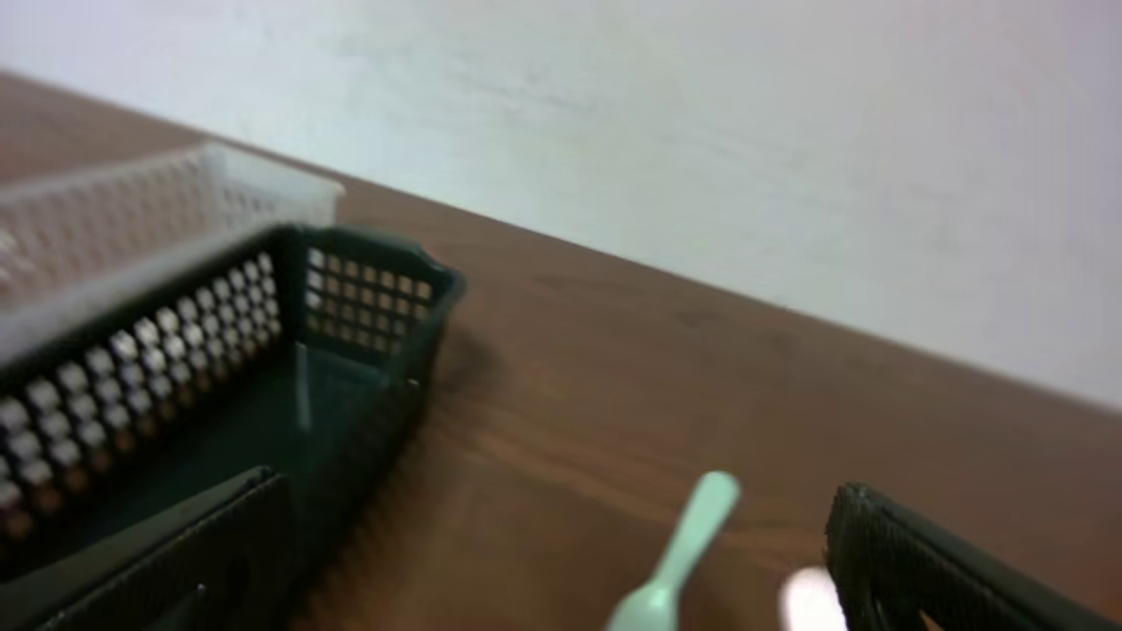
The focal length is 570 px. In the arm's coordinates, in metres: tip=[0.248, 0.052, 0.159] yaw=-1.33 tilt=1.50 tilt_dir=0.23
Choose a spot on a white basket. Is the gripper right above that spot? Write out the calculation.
White basket: at (111, 226)
Spot straight below the gripper: below the image
Gap right in the image ≈ -0.273 m
Gap up in the image ≈ 0.272 m
Image right, in the arm's axes = (cos(yaw), sin(yaw)) = (cos(-1.33), sin(-1.33)) = (0.238, -0.971)
Image up, in the arm's axes = (-sin(yaw), cos(yaw)) = (0.971, 0.238)
Move = gap right · image right + gap up · image up = -0.273 · (0.238, -0.971) + 0.272 · (0.971, 0.238) = (0.199, 0.330) m
Goal = tip + move = (0.248, 0.052) + (0.199, 0.330) = (0.447, 0.382) m
Length of the move = √(0.199² + 0.330²) = 0.385 m
Lined up (within 0.02 m)? 0.385 ≥ 0.02, so no
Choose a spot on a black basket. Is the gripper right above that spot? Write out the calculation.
Black basket: at (255, 368)
Spot straight below the gripper: below the image
Gap right in the image ≈ -0.164 m
Gap up in the image ≈ 0.221 m
Image right, in the arm's axes = (cos(yaw), sin(yaw)) = (cos(-1.33), sin(-1.33)) = (0.238, -0.971)
Image up, in the arm's axes = (-sin(yaw), cos(yaw)) = (0.971, 0.238)
Move = gap right · image right + gap up · image up = -0.164 · (0.238, -0.971) + 0.221 · (0.971, 0.238) = (0.176, 0.212) m
Goal = tip + move = (0.248, 0.052) + (0.176, 0.212) = (0.424, 0.264) m
Length of the move = √(0.176² + 0.212²) = 0.276 m
Lined up (within 0.02 m)? 0.276 ≥ 0.02, so no
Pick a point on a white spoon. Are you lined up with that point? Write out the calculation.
White spoon: at (723, 491)
Spot straight below the gripper: below the image
Gap right in the image ≈ 0.131 m
Gap up in the image ≈ 0.188 m
Image right, in the arm's axes = (cos(yaw), sin(yaw)) = (cos(-1.33), sin(-1.33)) = (0.238, -0.971)
Image up, in the arm's axes = (-sin(yaw), cos(yaw)) = (0.971, 0.238)
Move = gap right · image right + gap up · image up = 0.131 · (0.238, -0.971) + 0.188 · (0.971, 0.238) = (0.214, -0.082) m
Goal = tip + move = (0.248, 0.052) + (0.214, -0.082) = (0.462, -0.030) m
Length of the move = √(0.214² + (-0.082)²) = 0.229 m
Lined up (within 0.02 m)? 0.229 ≥ 0.02, so no
